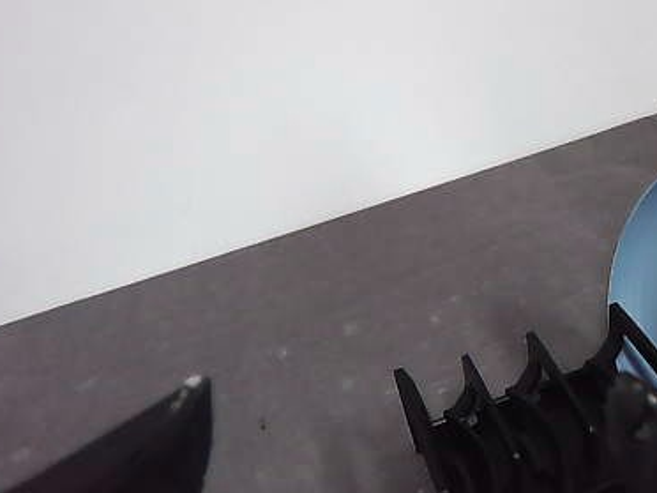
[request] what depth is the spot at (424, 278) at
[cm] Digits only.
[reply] 79.3
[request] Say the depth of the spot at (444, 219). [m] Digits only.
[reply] 0.867
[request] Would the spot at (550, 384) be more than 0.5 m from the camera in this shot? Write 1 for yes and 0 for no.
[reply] 1
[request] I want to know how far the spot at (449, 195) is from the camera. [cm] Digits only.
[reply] 90.6
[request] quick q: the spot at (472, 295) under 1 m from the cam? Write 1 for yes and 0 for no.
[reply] 1
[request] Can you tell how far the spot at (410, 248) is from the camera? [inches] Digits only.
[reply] 33.0
